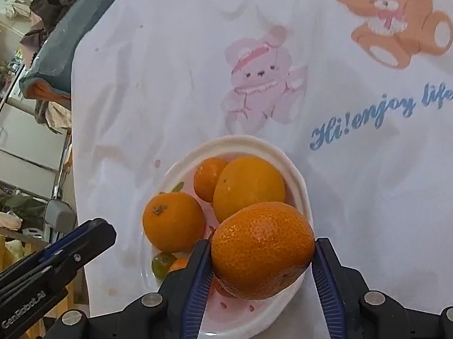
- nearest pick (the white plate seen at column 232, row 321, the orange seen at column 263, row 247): The orange
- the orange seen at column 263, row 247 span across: 4 cm
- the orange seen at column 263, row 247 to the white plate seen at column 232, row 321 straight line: 15 cm
